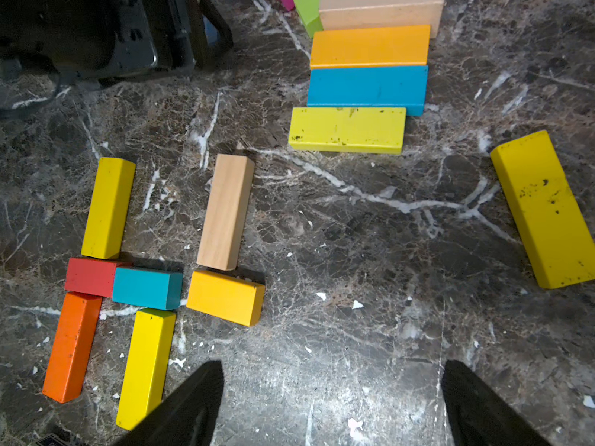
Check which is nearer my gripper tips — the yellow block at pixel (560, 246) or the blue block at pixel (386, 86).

The yellow block.

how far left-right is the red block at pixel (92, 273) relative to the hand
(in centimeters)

22.3 cm to the left.

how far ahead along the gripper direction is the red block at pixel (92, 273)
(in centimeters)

Around 12.7 cm.

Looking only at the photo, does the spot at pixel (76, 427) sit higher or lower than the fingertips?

Lower.

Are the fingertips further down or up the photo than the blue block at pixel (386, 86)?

Down.

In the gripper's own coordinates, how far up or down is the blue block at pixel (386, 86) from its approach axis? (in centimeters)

9.4 cm up.

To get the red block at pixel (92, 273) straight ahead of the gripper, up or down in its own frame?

Down.

